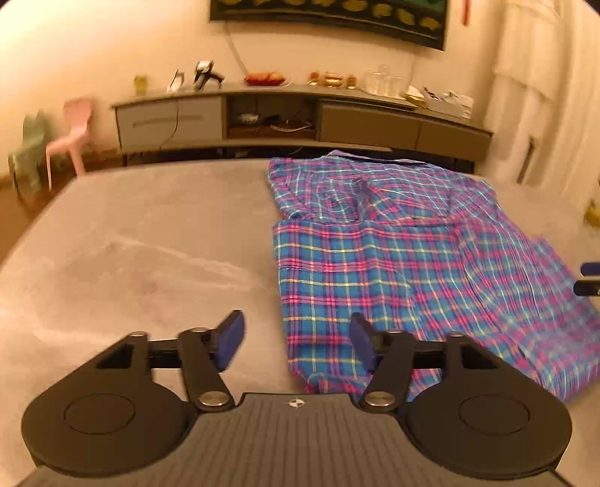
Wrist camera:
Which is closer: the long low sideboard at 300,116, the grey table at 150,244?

the grey table

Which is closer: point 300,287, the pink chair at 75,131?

point 300,287

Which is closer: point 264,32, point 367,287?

point 367,287

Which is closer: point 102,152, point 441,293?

point 441,293

